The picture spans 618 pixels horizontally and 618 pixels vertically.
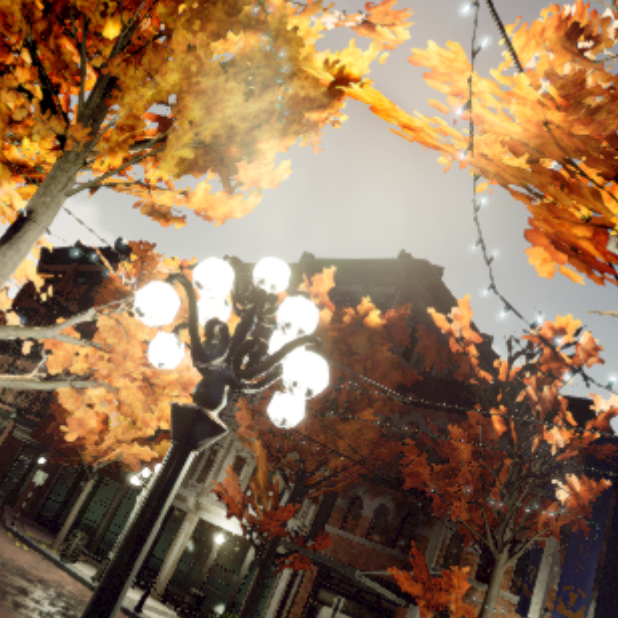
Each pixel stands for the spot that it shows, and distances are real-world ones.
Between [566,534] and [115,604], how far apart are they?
16.7 meters

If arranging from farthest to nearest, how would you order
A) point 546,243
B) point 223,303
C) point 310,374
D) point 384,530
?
point 384,530 > point 223,303 > point 310,374 > point 546,243

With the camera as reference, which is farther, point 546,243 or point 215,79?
point 215,79

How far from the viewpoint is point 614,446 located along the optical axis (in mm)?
16705

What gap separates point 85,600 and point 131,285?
45.2 ft

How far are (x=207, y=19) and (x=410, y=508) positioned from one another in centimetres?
1740

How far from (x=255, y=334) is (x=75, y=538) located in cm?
1106

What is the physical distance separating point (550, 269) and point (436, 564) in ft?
60.9

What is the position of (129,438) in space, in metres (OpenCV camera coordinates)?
(-6.26, 4.36, 22.38)

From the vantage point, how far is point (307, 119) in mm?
6920

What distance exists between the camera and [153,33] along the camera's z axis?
17.7ft

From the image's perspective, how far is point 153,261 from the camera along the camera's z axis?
5137mm

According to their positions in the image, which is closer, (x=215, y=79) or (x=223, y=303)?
(x=223, y=303)

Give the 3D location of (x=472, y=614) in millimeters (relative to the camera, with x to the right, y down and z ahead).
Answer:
(3204, 5997, 13488)

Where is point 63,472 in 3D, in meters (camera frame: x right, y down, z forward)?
(-11.68, 7.56, 30.57)

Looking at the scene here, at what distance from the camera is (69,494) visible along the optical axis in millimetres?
29275

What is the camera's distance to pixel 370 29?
7596 mm

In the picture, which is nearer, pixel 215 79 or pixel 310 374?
pixel 310 374

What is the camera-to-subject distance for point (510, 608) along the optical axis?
1704 centimetres

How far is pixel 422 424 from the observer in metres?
21.3

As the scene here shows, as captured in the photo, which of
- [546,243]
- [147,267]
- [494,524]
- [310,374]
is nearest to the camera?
[546,243]

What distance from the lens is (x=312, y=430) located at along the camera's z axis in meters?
17.0

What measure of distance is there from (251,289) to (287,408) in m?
0.80
